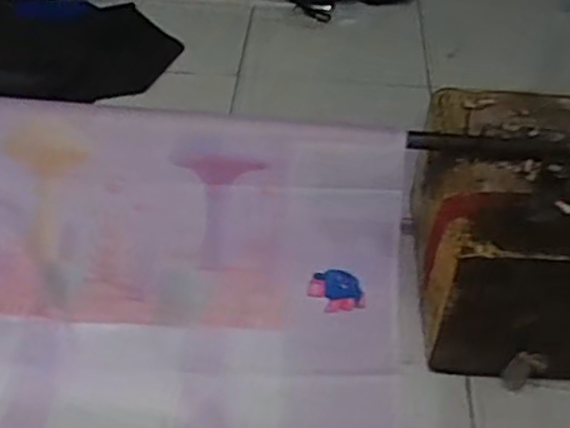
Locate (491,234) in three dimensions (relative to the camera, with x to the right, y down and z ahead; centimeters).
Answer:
(25.1, 2.5, 87.7)

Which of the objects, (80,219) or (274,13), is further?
(274,13)

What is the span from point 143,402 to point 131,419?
25 millimetres

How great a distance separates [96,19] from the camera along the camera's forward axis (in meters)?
1.730

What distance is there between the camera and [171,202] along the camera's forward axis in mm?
1011

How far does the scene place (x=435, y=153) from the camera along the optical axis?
1.010 m

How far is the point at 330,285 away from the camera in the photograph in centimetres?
101.9

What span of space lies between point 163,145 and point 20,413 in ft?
1.278

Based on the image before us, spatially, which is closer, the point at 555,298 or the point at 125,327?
the point at 555,298

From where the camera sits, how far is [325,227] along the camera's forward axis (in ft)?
3.340

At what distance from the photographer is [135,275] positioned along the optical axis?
39.72 inches

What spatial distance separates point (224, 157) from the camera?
0.991 metres

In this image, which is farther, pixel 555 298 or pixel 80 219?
pixel 80 219

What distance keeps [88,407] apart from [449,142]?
597mm

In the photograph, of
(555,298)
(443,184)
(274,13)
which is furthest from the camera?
(274,13)

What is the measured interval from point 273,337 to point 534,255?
359mm

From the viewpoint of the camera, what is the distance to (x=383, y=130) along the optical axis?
40.11 inches

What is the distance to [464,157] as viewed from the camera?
0.991 meters

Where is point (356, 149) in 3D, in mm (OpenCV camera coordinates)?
(100, -90, 1010)

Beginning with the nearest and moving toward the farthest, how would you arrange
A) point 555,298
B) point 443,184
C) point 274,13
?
point 555,298
point 443,184
point 274,13

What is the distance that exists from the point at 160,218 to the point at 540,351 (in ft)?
1.767

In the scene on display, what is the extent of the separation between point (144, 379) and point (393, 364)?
1.110ft

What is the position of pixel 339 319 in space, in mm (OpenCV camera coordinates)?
(76, 148, 1015)
